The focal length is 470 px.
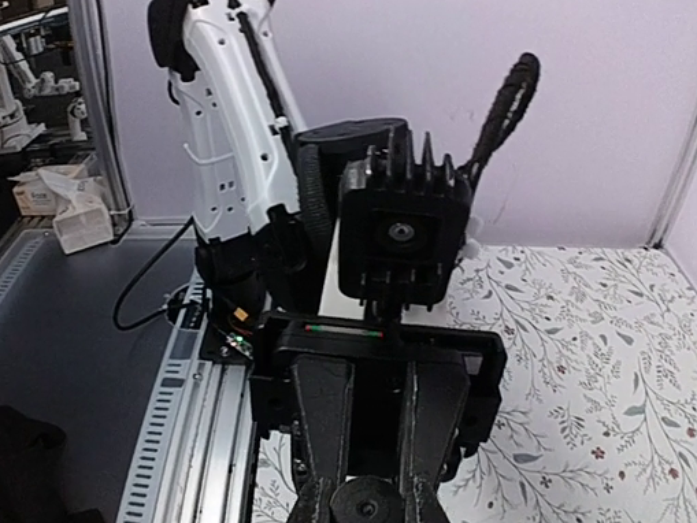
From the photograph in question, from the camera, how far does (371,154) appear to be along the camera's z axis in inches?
4.66

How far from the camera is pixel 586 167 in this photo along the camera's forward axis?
726 mm

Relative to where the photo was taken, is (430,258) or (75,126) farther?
(75,126)

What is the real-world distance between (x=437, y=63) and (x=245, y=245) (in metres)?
0.38

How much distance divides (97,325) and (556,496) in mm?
615

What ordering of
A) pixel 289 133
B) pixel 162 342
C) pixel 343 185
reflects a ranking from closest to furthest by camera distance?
1. pixel 343 185
2. pixel 289 133
3. pixel 162 342

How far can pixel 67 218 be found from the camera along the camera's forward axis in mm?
681

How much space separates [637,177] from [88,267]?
970 millimetres

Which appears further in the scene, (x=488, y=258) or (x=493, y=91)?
(x=488, y=258)

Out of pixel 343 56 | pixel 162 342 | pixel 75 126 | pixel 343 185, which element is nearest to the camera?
pixel 343 185

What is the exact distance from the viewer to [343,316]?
0.614 ft

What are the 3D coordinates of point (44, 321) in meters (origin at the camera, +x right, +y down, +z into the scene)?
(-0.449, 0.087, 0.585)

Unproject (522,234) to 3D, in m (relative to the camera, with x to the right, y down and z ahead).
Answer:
(0.318, -0.049, 0.813)

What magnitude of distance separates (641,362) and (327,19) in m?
0.65

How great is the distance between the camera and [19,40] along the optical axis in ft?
2.23

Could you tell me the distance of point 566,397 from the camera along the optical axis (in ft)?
1.68

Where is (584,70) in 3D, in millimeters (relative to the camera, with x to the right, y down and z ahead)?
(365, -298, 620)

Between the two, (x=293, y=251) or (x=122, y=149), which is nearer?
(x=293, y=251)

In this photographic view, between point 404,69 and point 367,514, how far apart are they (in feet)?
2.13

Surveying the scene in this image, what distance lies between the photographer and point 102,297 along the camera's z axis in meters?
0.63

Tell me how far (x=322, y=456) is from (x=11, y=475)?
0.39m

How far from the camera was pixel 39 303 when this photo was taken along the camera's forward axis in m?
0.61

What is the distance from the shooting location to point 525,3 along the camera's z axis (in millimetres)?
564
